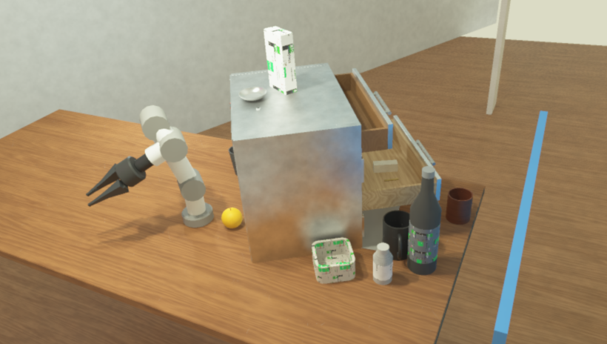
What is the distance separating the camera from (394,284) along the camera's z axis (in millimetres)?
1293

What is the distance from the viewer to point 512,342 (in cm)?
211.9

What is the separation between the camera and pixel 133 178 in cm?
138.0

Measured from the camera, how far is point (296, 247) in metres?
1.390

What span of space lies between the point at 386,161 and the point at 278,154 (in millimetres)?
445

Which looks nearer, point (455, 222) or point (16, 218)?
point (455, 222)

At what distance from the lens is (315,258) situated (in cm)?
131.5

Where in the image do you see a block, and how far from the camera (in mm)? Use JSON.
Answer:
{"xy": [385, 166], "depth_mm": 1535}

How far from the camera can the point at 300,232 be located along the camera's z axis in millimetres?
1365

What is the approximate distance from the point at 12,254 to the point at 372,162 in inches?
44.57

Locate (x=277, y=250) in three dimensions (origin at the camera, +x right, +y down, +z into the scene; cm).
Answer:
(-7.3, 21.6, 138.6)

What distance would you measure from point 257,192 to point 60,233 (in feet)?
2.383

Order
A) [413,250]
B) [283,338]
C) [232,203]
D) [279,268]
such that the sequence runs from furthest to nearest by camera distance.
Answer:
[232,203] > [279,268] > [413,250] > [283,338]

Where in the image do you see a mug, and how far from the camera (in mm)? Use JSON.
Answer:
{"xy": [397, 235], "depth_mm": 1322}

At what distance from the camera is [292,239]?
4.509 feet

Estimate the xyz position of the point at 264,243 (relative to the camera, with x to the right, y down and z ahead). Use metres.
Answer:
(-0.106, 0.195, 1.368)

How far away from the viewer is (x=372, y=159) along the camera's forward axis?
161.5 centimetres

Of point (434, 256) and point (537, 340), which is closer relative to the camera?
point (434, 256)

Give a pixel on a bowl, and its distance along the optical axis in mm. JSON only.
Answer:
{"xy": [252, 93], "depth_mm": 1429}

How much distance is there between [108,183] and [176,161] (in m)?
0.203
